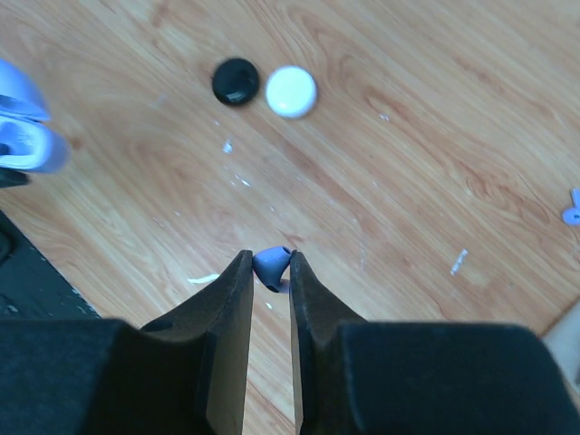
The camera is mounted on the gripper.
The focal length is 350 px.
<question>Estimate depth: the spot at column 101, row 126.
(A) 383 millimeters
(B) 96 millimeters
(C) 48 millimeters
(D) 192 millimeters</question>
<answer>(A) 383 millimeters</answer>
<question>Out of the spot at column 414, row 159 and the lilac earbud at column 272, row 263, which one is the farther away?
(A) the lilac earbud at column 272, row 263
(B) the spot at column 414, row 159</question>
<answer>(B) the spot at column 414, row 159</answer>
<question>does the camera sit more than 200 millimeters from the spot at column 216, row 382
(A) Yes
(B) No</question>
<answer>(B) No</answer>
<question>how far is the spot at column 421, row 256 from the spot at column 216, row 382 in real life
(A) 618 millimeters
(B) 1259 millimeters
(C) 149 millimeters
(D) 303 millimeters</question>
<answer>(D) 303 millimeters</answer>
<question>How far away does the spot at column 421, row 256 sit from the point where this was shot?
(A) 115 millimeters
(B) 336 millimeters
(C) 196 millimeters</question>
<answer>(B) 336 millimeters</answer>
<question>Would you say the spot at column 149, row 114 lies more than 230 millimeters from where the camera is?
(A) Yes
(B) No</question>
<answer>(A) Yes</answer>
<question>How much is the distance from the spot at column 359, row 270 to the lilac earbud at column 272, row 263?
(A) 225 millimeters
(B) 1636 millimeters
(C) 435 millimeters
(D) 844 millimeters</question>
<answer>(A) 225 millimeters</answer>
